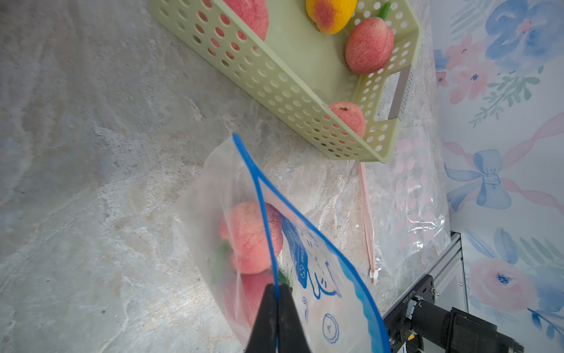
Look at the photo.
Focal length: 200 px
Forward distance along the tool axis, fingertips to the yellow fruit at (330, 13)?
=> Roughly 0.252 metres ahead of the tips.
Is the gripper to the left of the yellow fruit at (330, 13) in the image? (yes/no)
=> yes
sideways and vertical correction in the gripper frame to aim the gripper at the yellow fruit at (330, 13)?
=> The alignment correction needed for the yellow fruit at (330, 13) in the gripper's own frame is 0.067 metres right and 0.151 metres up.
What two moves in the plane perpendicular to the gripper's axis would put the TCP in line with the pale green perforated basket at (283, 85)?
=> Move the gripper 0.005 metres right and 0.078 metres up.
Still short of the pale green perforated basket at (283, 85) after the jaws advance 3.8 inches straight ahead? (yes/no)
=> yes
